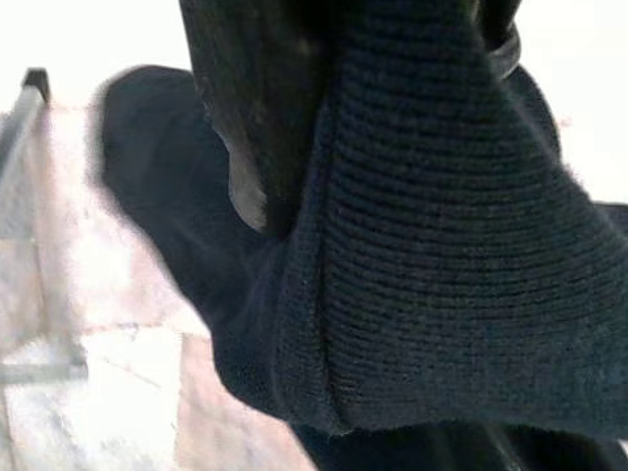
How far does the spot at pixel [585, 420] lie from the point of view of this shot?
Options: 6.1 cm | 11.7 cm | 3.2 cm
6.1 cm
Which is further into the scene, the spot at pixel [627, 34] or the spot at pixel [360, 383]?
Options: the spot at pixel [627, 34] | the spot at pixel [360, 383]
the spot at pixel [627, 34]
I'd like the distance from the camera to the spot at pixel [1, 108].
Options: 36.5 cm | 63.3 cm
63.3 cm
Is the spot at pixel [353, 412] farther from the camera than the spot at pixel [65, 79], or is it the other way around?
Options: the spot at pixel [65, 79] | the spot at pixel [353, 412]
the spot at pixel [65, 79]
